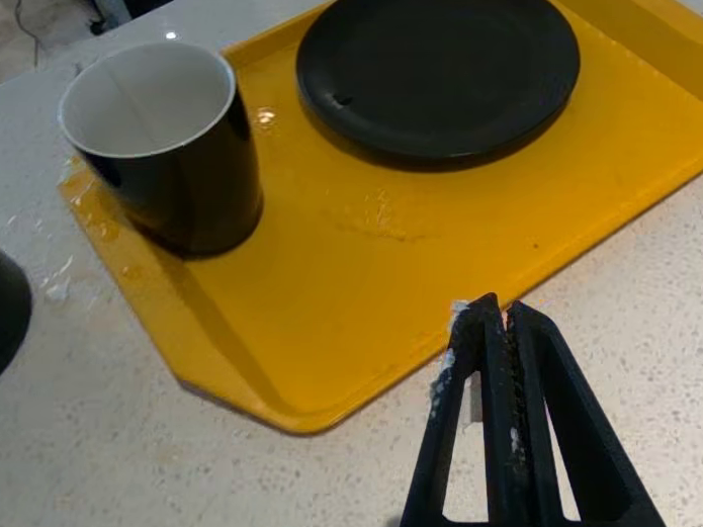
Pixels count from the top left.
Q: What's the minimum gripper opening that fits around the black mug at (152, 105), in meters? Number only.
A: 0.082
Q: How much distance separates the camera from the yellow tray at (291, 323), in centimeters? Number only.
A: 38.3
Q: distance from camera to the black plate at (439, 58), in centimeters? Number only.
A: 48.0
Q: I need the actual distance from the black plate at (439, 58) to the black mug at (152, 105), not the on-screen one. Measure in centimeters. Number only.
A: 20.7
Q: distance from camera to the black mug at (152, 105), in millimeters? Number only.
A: 377
